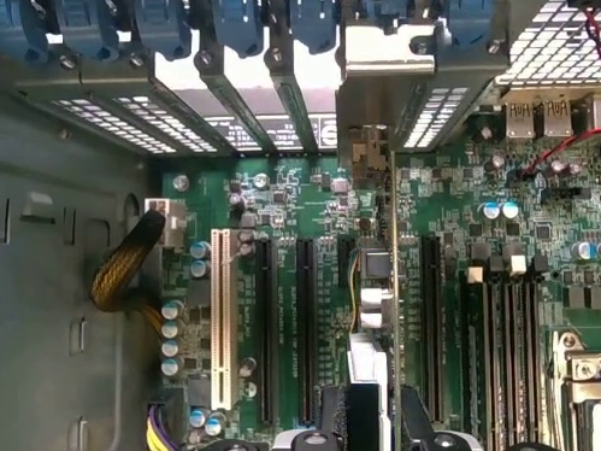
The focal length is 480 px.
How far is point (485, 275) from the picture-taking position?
0.219m

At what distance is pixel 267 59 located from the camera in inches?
5.34

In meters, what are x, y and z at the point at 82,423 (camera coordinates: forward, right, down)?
(0.188, -0.084, 0.077)

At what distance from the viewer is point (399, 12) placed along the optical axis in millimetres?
125

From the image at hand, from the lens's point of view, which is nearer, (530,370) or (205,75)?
(205,75)

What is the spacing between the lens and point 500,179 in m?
0.233

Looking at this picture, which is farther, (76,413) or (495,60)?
(76,413)

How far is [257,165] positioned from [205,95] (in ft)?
0.293

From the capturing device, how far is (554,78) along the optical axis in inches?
7.57

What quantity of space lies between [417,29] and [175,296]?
177 millimetres

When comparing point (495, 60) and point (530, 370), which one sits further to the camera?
point (530, 370)

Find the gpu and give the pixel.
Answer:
[392, 265]

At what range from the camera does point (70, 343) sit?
0.604ft

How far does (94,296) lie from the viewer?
0.183m

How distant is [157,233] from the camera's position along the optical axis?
195 mm

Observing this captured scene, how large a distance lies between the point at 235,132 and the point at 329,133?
44mm

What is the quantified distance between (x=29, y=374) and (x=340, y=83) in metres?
0.138

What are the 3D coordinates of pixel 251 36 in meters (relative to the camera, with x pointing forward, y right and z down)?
(0.125, -0.013, -0.050)
